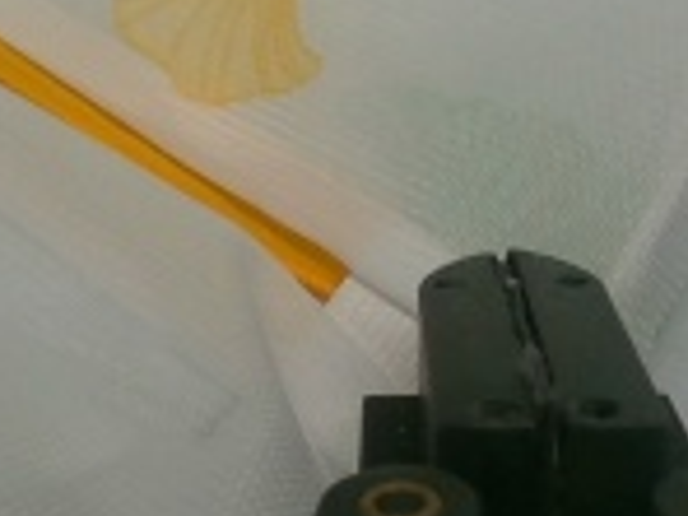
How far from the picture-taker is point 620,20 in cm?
12.3

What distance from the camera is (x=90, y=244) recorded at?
12.8 cm

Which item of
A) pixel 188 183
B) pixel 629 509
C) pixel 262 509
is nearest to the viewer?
pixel 629 509

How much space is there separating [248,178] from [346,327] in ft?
0.091

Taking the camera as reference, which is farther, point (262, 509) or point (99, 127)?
point (99, 127)

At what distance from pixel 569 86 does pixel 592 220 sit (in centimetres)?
2.1

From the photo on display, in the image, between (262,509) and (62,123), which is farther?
(62,123)

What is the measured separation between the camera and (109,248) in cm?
12.7

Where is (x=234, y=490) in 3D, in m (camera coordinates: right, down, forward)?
(-0.011, 0.023, 0.102)

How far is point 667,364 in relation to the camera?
0.348ft

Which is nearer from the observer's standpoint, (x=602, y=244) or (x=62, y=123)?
(x=602, y=244)

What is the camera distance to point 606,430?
0.230 ft

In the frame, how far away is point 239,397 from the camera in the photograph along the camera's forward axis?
10.8 centimetres

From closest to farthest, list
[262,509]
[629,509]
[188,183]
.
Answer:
[629,509]
[262,509]
[188,183]

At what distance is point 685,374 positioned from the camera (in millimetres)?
111

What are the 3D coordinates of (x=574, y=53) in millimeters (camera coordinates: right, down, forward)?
(28, -25, 122)

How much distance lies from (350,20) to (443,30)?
0.013 meters

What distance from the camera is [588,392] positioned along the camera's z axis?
7.4cm

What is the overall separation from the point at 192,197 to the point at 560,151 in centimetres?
4.6

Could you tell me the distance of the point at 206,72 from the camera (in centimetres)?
13.9

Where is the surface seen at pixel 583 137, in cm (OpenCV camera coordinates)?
(2.7, -1.4, 11.4)
